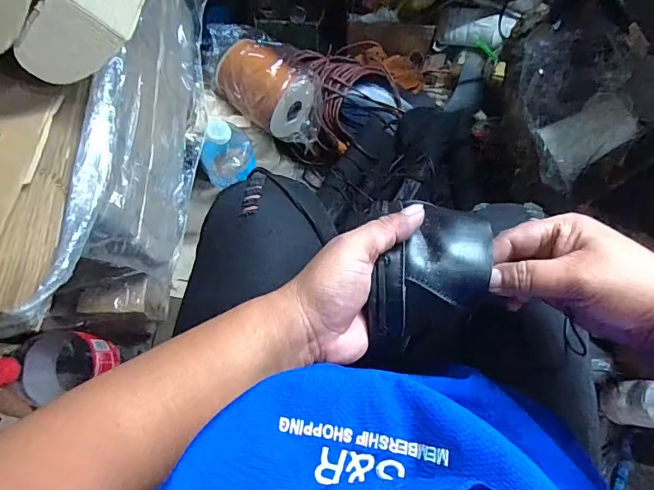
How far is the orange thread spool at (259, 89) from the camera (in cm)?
74.3
